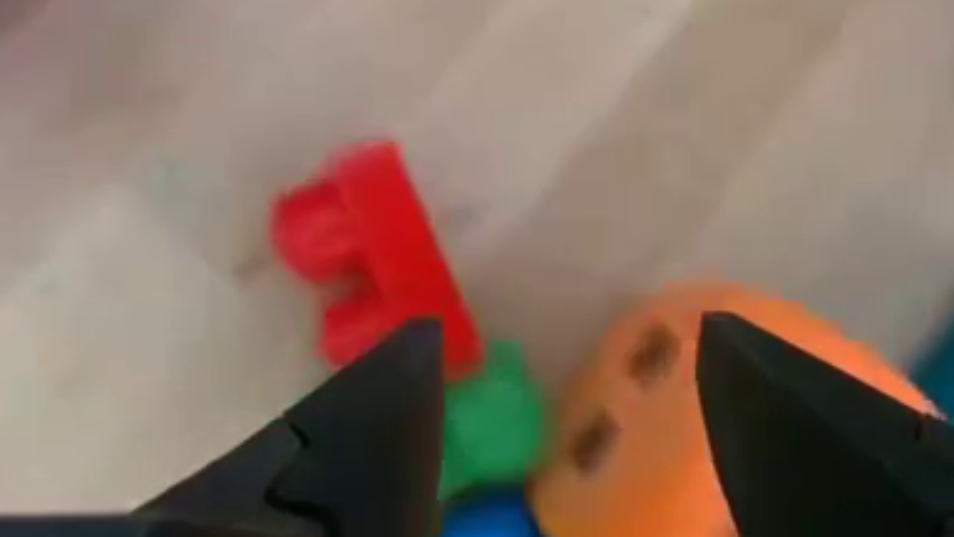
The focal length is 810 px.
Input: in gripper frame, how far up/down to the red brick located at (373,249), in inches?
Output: Down 1.0 in.
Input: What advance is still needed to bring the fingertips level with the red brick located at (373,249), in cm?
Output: 8.8 cm.
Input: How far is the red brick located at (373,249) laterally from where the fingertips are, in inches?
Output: Left 1.6 in.
